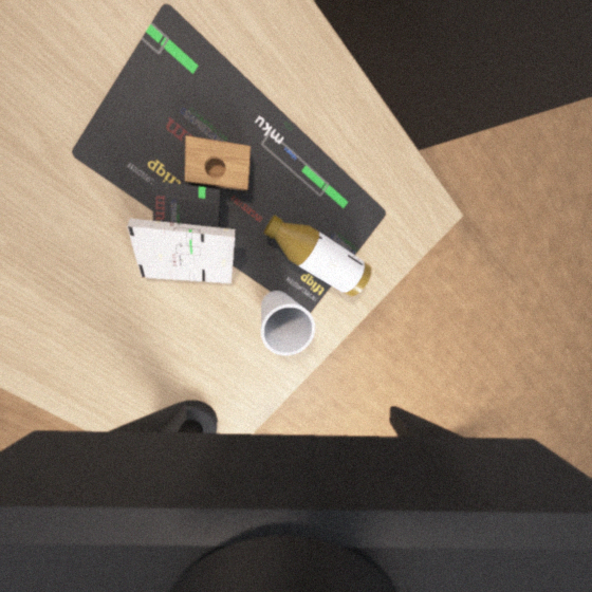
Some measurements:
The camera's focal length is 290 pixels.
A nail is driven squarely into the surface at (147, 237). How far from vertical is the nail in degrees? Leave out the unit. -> 37
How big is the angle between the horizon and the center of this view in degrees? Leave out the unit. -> 70
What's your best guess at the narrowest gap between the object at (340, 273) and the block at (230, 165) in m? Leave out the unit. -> 0.049
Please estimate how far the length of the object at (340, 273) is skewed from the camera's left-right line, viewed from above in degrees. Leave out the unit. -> 32
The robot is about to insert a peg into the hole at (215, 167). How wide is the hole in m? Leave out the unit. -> 0.027
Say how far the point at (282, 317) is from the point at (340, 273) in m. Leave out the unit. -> 0.124
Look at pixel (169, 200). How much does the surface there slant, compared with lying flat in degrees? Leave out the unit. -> 0
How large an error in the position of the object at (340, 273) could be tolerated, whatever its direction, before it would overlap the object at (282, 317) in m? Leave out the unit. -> 0.047
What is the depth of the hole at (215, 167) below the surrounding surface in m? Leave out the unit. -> 0.017
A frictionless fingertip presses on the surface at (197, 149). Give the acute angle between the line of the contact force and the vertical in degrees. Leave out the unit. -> 0
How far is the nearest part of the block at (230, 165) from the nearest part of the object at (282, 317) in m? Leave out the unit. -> 0.153
